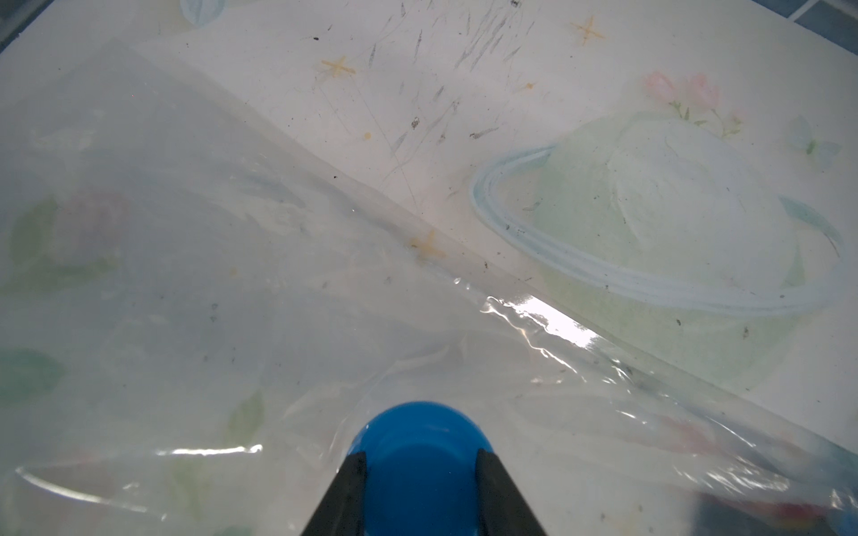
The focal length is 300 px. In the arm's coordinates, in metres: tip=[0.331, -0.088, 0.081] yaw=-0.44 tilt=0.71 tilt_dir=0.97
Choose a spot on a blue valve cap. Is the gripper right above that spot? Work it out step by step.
Blue valve cap: pixel (421, 438)
Where the gripper would land: (420, 454)
Offset right in the image ≈ -0.003 m
Offset up in the image ≈ 0.008 m
Image right, in the arm's axes = (cos(yaw), sin(yaw)) = (cos(-0.44), sin(-0.44)) = (0.905, -0.426)
Image up, in the arm's axes = (-sin(yaw), cos(yaw)) = (0.426, 0.905)
Move = offset right × image right + offset up × image up = -0.003 × (0.905, -0.426) + 0.008 × (0.426, 0.905) = (0.001, 0.009) m
New position = tip + move = (0.331, -0.088) + (0.001, 0.009) = (0.332, -0.079) m
Distance to move = √(0.001² + 0.009²) = 0.009 m
Lined up (within 0.02 m)? 0.009 < 0.02, so yes
